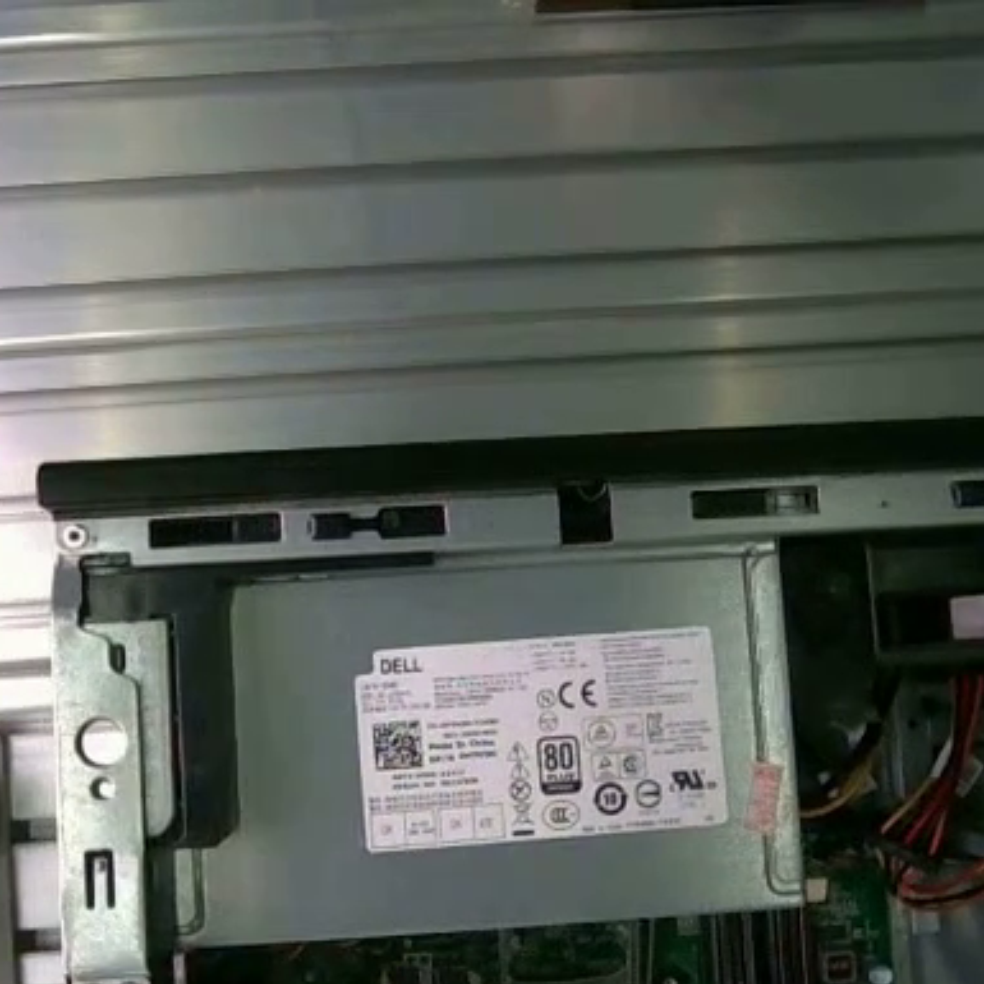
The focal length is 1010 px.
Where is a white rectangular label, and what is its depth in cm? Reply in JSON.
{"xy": [571, 734], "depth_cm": 21.5}
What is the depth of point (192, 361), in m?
0.380
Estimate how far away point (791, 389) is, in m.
0.385
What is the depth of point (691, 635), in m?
0.217
